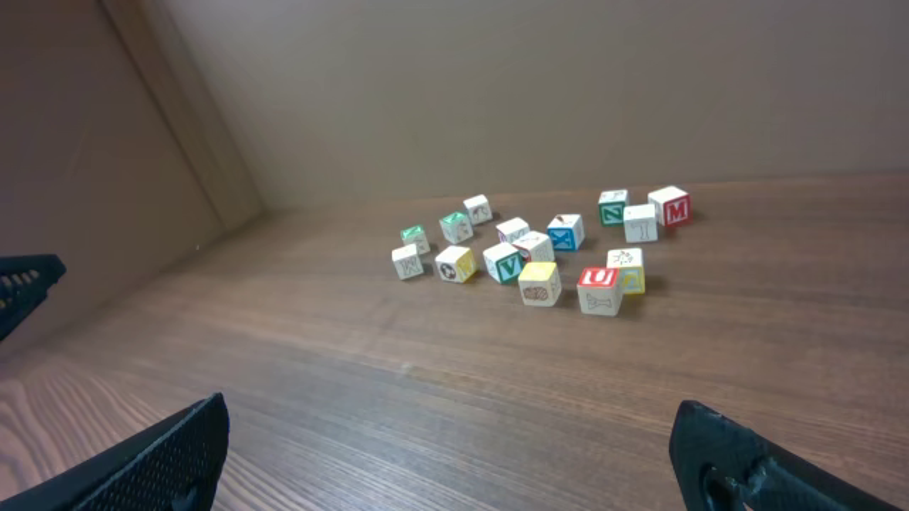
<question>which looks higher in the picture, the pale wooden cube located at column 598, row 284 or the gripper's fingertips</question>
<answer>the pale wooden cube located at column 598, row 284</answer>
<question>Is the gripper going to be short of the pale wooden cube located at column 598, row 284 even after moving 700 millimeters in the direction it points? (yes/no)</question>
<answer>no</answer>
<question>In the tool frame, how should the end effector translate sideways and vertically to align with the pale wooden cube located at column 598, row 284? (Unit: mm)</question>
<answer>right 122 millimeters; down 111 millimeters</answer>
